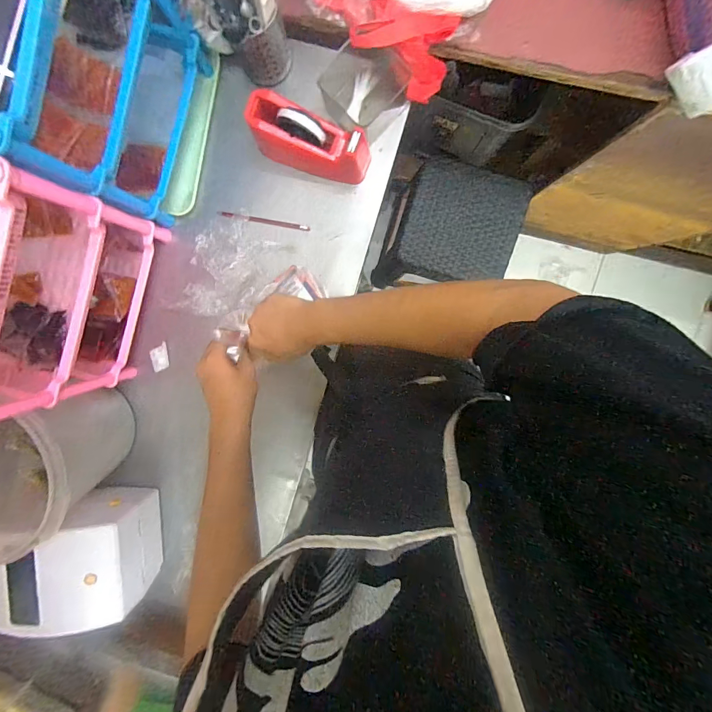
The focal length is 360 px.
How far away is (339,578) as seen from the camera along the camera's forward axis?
241 millimetres

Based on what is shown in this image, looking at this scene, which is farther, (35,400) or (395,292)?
(35,400)

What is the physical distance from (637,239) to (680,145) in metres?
0.41

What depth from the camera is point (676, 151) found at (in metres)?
0.80

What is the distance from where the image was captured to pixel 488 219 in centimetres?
88.5

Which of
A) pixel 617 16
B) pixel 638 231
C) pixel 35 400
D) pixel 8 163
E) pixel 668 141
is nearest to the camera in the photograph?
pixel 8 163

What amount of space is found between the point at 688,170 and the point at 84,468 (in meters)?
1.39

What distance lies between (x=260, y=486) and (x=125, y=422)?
29.1 centimetres

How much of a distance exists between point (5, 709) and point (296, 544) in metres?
0.90

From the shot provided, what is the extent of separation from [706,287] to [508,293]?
1.46m

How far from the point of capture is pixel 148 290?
2.121 ft

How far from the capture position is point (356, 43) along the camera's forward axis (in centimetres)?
51.9

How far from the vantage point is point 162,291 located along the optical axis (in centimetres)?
65.2

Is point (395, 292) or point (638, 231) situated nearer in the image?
point (395, 292)

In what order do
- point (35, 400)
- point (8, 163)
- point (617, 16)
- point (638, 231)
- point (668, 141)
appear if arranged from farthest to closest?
1. point (638, 231)
2. point (668, 141)
3. point (617, 16)
4. point (35, 400)
5. point (8, 163)

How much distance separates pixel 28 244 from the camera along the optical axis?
500mm

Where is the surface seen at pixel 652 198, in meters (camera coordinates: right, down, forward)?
(0.741, -0.402, 0.939)

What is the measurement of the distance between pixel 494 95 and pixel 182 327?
1018 millimetres

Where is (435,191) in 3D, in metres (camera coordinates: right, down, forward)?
(0.192, -0.407, 0.883)

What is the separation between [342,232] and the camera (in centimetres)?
64.6

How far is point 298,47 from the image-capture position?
0.59 meters

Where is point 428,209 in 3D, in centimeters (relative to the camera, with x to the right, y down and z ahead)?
(17.5, -36.6, 88.8)

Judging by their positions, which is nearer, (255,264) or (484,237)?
(255,264)
